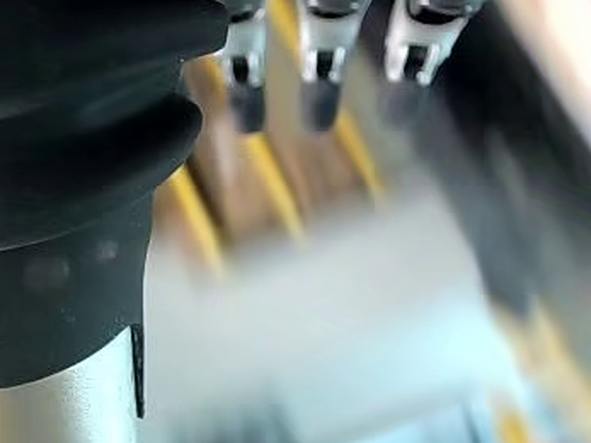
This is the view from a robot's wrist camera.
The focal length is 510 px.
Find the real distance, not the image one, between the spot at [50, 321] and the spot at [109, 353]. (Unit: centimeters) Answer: 1.3 cm.
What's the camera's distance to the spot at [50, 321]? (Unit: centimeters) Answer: 6.6 cm.
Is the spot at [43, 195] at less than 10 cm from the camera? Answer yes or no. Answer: Yes.
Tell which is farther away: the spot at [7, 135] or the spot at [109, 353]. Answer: The spot at [109, 353].
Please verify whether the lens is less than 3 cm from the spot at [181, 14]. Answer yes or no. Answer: No.
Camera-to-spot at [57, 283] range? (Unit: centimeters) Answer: 6.4 cm.
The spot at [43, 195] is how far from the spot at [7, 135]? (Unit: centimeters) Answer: 0.8 cm.
